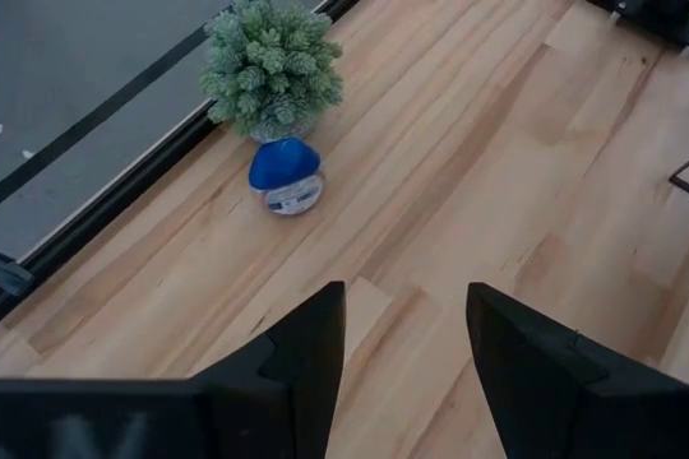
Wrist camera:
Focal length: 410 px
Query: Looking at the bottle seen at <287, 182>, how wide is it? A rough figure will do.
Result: 3 in
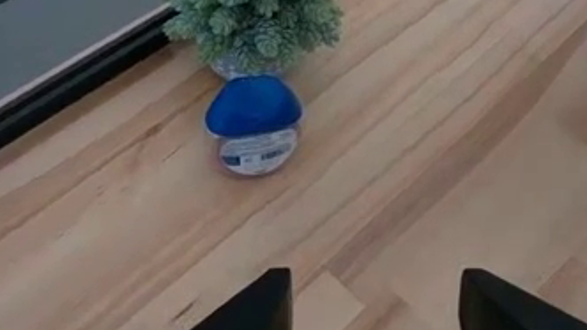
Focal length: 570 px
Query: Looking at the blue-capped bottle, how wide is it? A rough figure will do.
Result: 3 in
